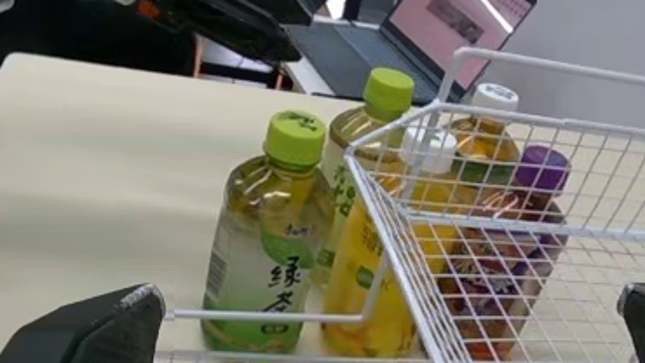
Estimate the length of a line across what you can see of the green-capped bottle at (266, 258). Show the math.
Physical size ~ 13.7 cm
Edge pixels: (246, 352), (299, 112)
Size in pixels = sqrt((299 - 246)**2 + (352 - 112)**2) = 246 px
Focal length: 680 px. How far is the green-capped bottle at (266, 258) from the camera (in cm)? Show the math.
Depth = focal length * physical size / size in pixels = 680 * 13.7 / 246 = 37.9 cm
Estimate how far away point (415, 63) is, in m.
1.23
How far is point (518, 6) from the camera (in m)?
1.10
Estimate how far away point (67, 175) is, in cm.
51.2
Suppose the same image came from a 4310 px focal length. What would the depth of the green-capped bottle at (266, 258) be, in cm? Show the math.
Depth = focal length * physical size / size in pixels = 4310 * 13.7 / 246 = 240.0 cm
